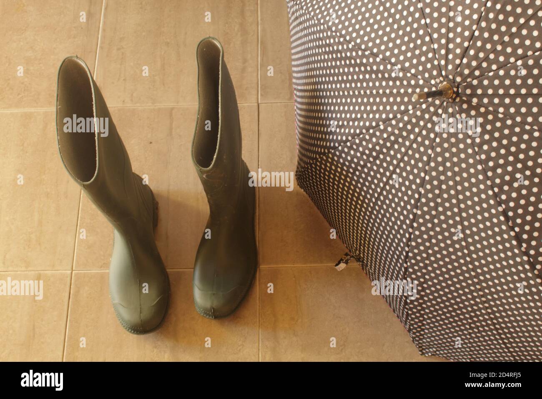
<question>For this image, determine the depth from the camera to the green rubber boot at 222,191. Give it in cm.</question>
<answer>86.5 centimeters</answer>
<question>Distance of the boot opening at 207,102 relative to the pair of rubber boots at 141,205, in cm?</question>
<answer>20.1 centimeters</answer>
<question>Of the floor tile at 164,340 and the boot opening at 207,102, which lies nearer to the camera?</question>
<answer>The boot opening</answer>
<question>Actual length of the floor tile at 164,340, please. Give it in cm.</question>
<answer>29.9 centimeters</answer>
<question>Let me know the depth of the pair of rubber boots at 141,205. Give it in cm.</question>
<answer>95.0 centimeters</answer>
